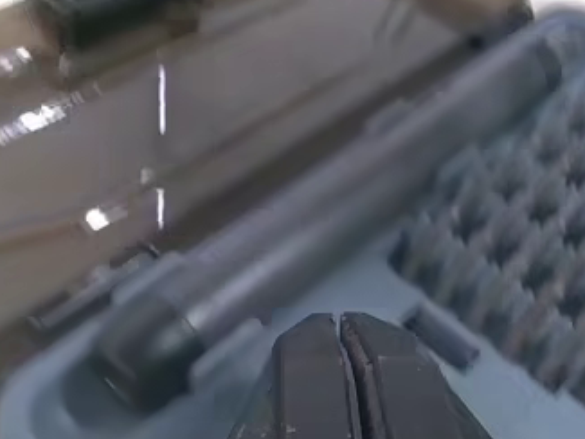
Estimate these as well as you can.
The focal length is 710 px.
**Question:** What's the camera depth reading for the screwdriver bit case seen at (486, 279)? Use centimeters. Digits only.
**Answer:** 14.2

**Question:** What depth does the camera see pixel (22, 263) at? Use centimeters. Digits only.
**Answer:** 14.5

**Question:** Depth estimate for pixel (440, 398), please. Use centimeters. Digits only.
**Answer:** 7.1

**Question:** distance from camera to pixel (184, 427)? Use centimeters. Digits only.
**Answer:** 11.6

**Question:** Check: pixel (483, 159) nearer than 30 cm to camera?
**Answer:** yes

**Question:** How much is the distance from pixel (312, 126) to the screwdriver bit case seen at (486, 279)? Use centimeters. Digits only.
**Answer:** 6.6

